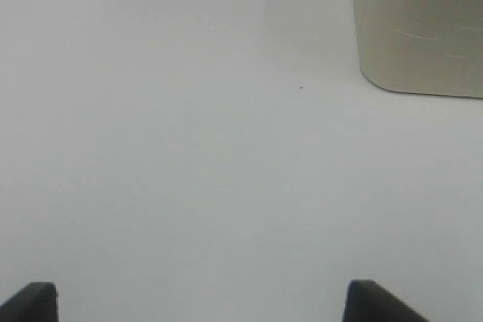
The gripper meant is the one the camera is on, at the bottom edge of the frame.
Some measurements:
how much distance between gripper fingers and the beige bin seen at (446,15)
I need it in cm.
34.7
